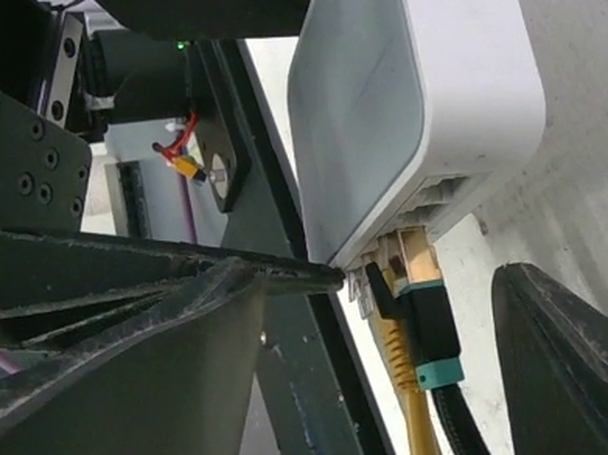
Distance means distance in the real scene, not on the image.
| direct distance the spot at <215, 81>–the spot at <170, 375> | 36 cm |
| viewer distance to the spot at <150, 356> | 9 cm |
| the spot at <66, 306> depth estimate | 14 cm |
